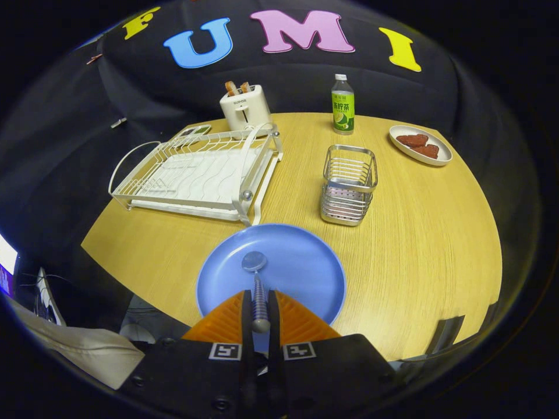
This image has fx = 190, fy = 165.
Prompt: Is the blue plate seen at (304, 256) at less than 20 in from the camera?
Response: yes

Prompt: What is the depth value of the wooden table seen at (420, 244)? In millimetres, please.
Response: 226 mm

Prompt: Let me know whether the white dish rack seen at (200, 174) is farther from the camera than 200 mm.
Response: yes

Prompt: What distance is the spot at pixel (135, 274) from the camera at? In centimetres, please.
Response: 26.8 cm

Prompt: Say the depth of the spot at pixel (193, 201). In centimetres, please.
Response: 27.5 cm

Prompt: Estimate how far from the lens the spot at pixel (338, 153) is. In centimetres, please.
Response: 41.5 cm

